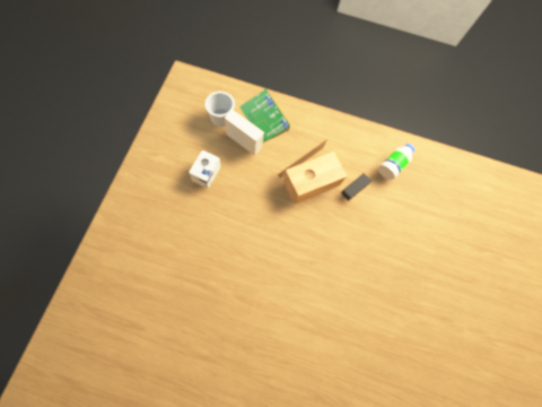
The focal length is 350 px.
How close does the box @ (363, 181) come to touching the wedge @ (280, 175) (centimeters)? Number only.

12.8

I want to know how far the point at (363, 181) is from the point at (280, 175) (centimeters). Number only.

22.2

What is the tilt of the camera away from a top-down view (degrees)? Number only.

19

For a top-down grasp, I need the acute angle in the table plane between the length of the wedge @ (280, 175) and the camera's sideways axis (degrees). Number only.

39

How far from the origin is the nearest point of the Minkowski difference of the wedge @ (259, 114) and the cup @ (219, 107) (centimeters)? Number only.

3.4

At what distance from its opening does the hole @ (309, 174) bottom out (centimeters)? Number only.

1.2

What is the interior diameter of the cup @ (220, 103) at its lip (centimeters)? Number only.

7.1

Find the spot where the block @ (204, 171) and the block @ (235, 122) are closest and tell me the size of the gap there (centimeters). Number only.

8.9

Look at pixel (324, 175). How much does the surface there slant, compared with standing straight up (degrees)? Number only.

90

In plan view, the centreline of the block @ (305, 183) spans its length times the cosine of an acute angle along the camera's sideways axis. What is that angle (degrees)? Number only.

24

